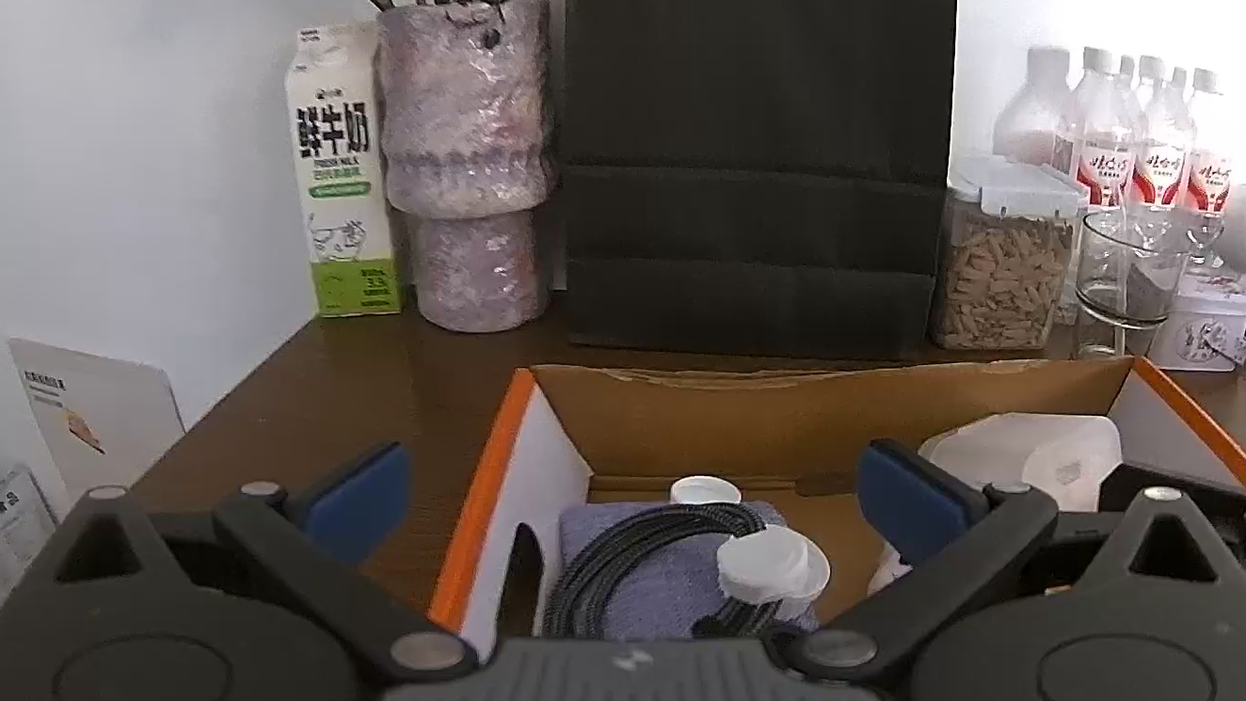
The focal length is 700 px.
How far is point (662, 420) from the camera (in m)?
0.334
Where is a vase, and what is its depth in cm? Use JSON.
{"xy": [466, 128], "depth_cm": 45.2}
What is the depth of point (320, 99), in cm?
48.5
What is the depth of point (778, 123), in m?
0.437
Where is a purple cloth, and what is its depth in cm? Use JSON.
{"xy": [670, 591], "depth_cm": 23.7}
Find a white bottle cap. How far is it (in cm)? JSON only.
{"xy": [696, 485], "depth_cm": 29.6}
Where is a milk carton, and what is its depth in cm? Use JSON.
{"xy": [330, 77], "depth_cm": 48.1}
